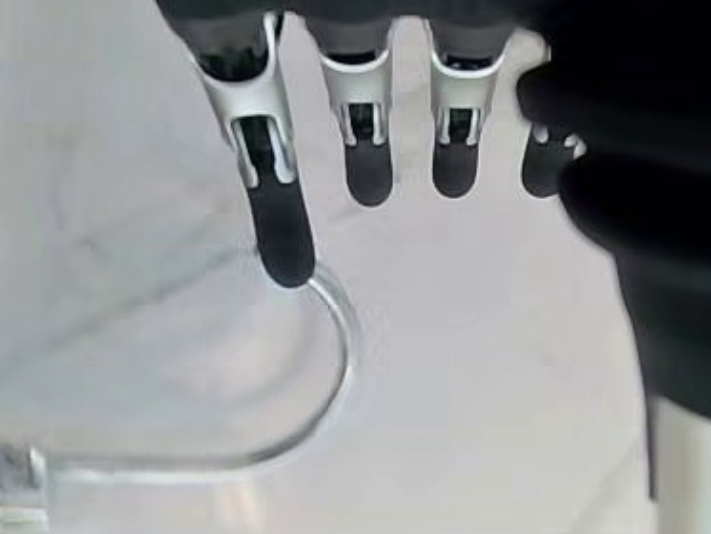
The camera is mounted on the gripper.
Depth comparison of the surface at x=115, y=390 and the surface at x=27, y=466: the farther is the surface at x=115, y=390.
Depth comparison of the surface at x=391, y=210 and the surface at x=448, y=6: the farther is the surface at x=391, y=210.
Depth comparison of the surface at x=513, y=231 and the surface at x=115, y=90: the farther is the surface at x=513, y=231.
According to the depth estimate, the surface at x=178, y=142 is 54.8 cm from the camera.
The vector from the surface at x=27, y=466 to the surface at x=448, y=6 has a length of 45.8 cm.
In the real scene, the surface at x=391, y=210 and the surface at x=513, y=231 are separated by 13.6 cm, point to point.
